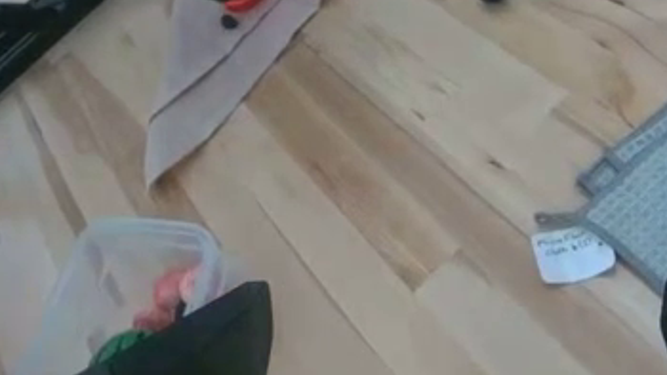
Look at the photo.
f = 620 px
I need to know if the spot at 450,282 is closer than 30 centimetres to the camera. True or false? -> false
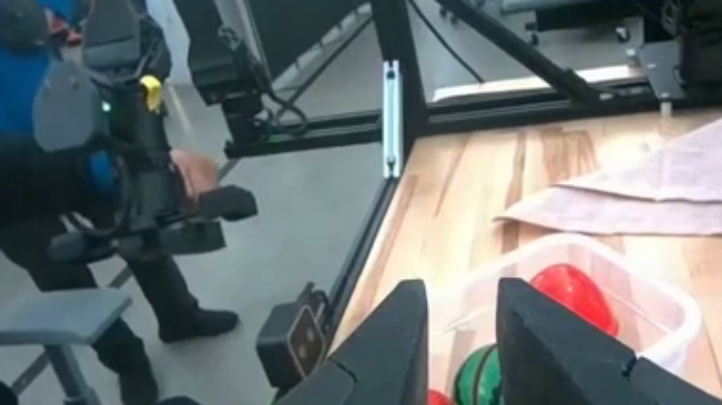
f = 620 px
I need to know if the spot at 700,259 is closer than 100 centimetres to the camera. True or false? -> true
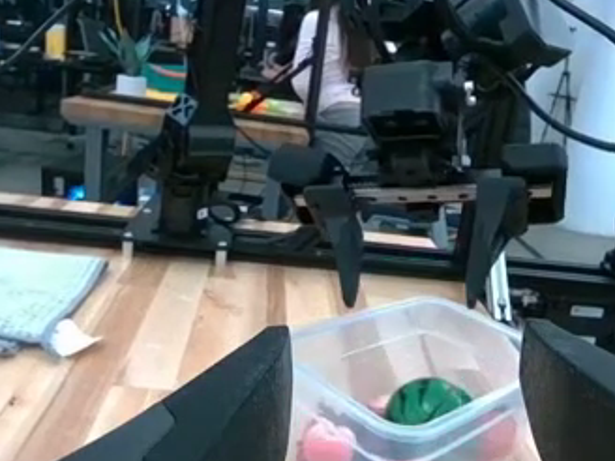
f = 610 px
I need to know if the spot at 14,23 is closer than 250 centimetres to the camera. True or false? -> false
